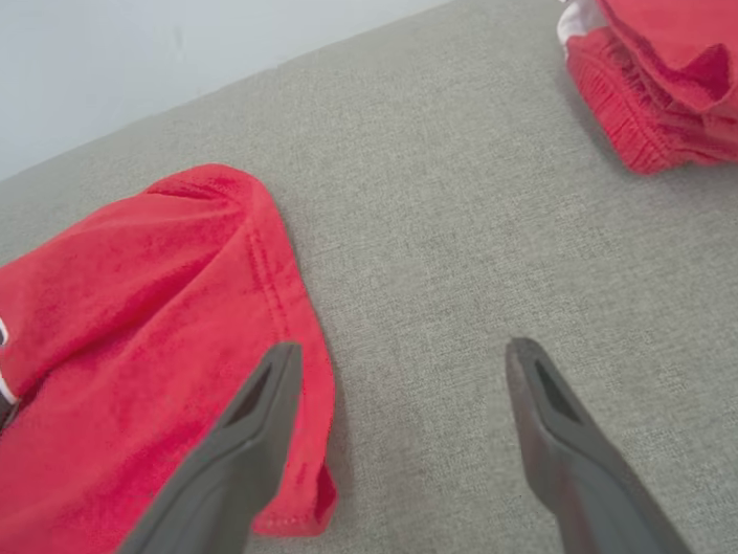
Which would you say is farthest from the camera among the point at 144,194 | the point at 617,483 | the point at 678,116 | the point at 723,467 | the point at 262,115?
the point at 262,115

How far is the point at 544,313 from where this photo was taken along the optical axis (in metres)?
0.20

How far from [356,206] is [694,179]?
0.16 meters

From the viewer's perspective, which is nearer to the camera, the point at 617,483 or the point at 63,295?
the point at 617,483

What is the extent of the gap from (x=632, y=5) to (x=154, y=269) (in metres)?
0.24

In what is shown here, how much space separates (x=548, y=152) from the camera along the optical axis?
25.0 cm

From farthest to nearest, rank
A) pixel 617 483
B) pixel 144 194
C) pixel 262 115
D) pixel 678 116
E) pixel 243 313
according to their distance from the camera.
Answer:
1. pixel 262 115
2. pixel 144 194
3. pixel 243 313
4. pixel 678 116
5. pixel 617 483

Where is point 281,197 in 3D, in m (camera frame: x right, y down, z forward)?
(-0.046, -0.043, 0.295)

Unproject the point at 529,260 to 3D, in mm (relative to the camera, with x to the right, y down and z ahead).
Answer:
(68, -7, 214)

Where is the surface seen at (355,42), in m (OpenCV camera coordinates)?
(-0.008, -0.173, 0.408)

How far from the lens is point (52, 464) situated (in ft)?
0.70

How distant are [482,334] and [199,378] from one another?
0.12 m

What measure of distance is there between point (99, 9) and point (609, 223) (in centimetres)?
56.4

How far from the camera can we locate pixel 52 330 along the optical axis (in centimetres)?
24.0

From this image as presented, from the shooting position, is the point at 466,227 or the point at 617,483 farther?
the point at 466,227

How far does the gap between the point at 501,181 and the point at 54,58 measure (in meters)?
0.55

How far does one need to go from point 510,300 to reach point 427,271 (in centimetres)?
4.0

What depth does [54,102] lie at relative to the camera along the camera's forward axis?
24.58 inches

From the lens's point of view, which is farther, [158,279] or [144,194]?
[144,194]

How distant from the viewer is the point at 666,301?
18.3 cm

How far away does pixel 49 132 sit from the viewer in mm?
646

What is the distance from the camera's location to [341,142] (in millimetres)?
312

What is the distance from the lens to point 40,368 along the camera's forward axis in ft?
0.77
